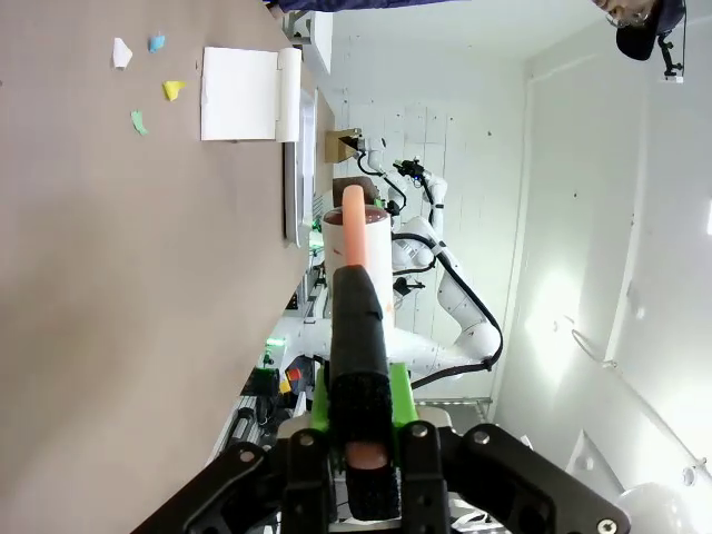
Depth of pixel (33, 137) from the viewer (centimetres)? Its depth is about 15cm.
What distance separates pixel (528, 345) from the camera (centimetres)? 370cm or so.
Report the depth value at pixel (164, 120). Measure in centimetres. Approximately 29cm.
how far between pixel (528, 345) and pixel (33, 137)
Measure in centimetres. Somewhere around 404cm.
Does pixel (536, 139) appear closer to the camera than pixel (45, 297) in this picture? True or false? false
